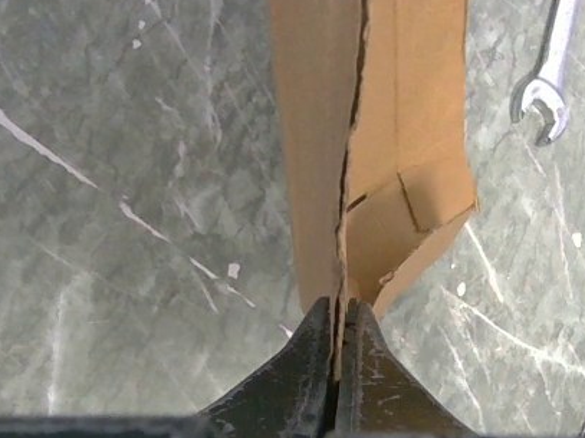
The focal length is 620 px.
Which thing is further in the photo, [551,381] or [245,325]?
[551,381]

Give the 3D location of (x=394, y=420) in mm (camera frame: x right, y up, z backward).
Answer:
(13, -25, -77)

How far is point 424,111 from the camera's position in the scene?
336mm

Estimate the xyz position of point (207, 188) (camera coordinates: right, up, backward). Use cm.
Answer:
(-4.2, 1.5, -32.4)

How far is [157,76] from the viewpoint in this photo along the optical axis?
322 mm

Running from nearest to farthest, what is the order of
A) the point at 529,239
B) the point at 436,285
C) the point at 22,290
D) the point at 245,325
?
the point at 22,290 → the point at 245,325 → the point at 436,285 → the point at 529,239

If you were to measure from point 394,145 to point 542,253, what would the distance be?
14.4 cm

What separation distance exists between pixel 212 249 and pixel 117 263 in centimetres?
4.5

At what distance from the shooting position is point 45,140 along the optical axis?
0.983ft

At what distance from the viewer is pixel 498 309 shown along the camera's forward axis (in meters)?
0.379

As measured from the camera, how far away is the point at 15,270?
11.33 inches

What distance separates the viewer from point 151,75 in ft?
1.053

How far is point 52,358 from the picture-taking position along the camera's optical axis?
0.946 ft

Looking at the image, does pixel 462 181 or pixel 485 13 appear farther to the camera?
pixel 485 13

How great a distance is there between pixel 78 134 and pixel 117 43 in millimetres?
49

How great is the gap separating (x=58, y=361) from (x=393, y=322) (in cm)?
17.3

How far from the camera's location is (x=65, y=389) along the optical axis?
28.9 centimetres

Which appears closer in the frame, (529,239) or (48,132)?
(48,132)

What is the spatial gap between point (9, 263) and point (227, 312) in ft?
0.328

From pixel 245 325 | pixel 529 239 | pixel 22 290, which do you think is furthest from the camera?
pixel 529 239

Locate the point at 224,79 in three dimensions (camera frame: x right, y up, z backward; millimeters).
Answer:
(-34, 73, -335)

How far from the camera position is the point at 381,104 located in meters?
0.314

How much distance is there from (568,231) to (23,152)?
1.091ft
